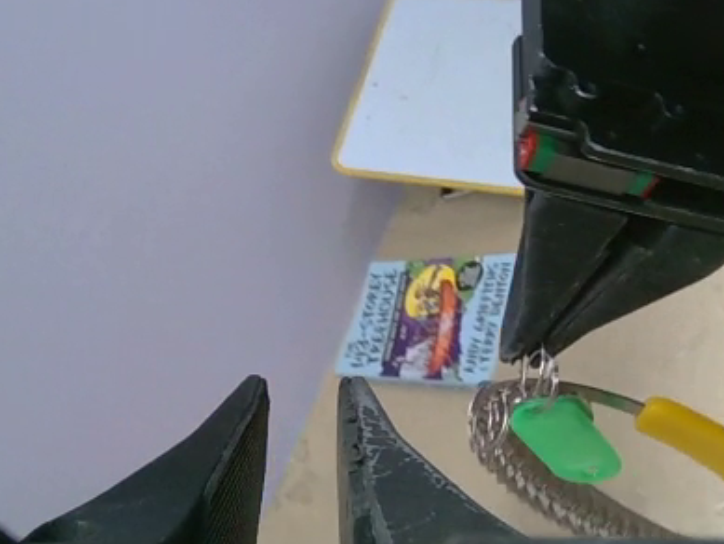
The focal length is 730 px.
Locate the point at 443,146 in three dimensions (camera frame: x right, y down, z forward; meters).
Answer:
(0.081, -0.126, 0.728)

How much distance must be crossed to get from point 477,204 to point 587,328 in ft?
1.909

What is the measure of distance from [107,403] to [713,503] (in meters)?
0.480

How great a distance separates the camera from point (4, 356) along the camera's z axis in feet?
1.883

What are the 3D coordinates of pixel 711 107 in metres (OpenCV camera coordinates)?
(0.076, -0.036, 0.158)

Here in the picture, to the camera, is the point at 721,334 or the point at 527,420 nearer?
the point at 527,420

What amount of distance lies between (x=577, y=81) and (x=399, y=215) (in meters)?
0.707

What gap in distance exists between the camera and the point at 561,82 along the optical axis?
156mm

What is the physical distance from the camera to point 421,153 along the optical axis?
726 millimetres

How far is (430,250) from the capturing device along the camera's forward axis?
0.786 metres

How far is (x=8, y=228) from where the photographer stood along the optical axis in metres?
0.582

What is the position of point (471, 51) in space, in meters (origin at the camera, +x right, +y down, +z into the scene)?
(0.121, -0.243, 0.802)

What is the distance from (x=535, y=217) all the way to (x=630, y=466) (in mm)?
396

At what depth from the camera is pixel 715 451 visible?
0.679 ft

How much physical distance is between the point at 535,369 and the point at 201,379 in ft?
1.720

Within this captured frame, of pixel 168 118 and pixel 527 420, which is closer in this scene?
pixel 527 420

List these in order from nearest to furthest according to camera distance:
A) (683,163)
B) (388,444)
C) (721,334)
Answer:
(388,444), (683,163), (721,334)

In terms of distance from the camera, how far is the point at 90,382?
0.621m

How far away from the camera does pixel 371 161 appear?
727 mm

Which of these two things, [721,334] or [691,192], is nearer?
[691,192]

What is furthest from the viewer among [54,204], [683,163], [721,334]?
[54,204]

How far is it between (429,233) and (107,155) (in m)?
0.347

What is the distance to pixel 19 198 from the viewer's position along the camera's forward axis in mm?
589
